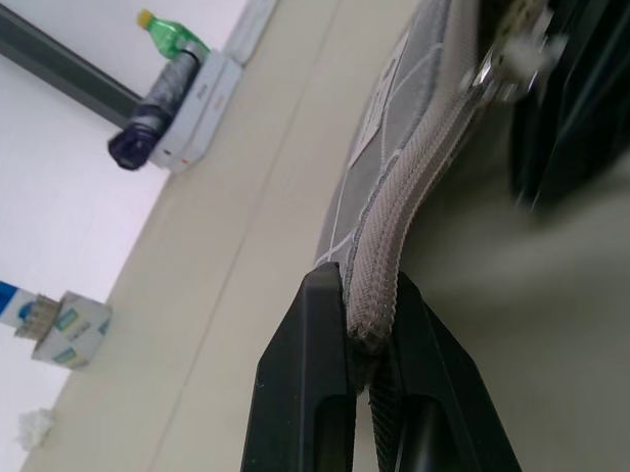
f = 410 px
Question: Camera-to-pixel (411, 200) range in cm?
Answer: Its depth is about 7.1 cm.

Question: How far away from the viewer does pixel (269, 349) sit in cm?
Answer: Roughly 6.7 cm.

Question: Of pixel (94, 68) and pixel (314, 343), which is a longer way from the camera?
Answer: pixel (94, 68)

